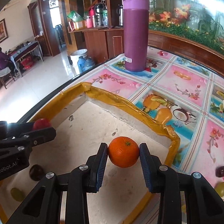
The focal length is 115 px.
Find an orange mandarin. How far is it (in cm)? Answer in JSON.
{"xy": [123, 152], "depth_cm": 10.4}
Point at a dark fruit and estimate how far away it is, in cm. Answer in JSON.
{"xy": [36, 172], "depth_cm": 11.8}
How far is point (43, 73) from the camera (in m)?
2.014
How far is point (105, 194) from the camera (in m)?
0.121
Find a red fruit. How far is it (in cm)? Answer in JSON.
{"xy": [41, 123], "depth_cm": 12.8}
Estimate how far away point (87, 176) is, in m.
0.070
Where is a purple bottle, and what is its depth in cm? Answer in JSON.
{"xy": [136, 33], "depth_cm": 21.7}
